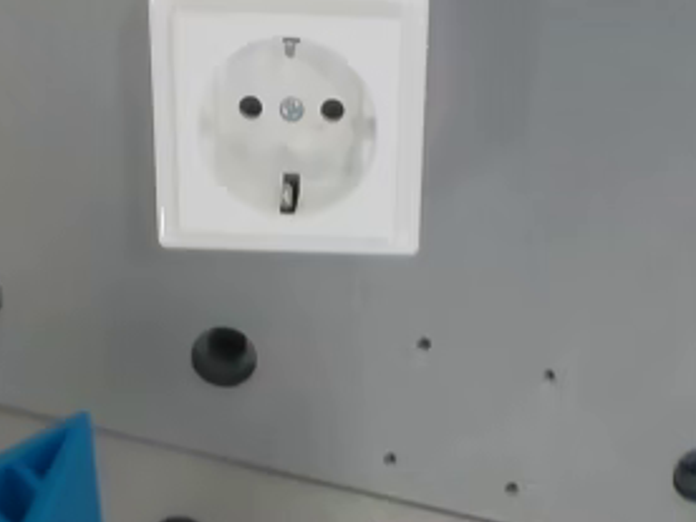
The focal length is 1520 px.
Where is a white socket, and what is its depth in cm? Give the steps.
Pixel: (291, 49)
Opposite edges: (153, 93), (426, 102)
Apparent span = √((426 - 153)² + (102 - 93)²) = 273 px
True span ≈ 6.1 cm
Distance = focal length × true span / apparent span = 1520 × 6.1 / 273 = 34.0 cm
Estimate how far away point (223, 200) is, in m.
0.352
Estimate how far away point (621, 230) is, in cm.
40.2
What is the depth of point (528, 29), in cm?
37.9
